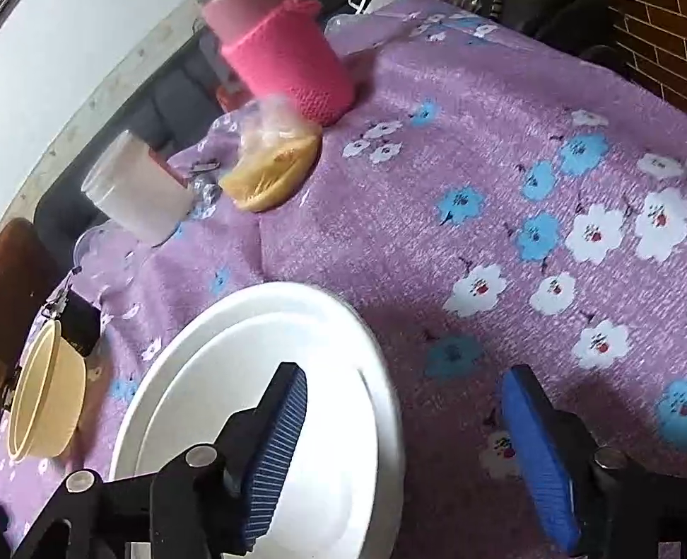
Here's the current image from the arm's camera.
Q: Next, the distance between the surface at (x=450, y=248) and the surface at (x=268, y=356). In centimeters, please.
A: Roughly 9.8 cm in a straight line.
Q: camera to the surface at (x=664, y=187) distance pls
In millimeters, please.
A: 129 mm, roughly.
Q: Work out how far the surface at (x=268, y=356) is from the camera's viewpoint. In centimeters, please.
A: Estimated at 18.2 cm.
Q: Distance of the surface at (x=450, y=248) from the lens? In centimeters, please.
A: The depth is 20.3 cm.
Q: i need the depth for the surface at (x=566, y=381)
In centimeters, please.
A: I'd say 13.7 cm.
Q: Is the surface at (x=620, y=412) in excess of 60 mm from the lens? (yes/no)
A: Yes.
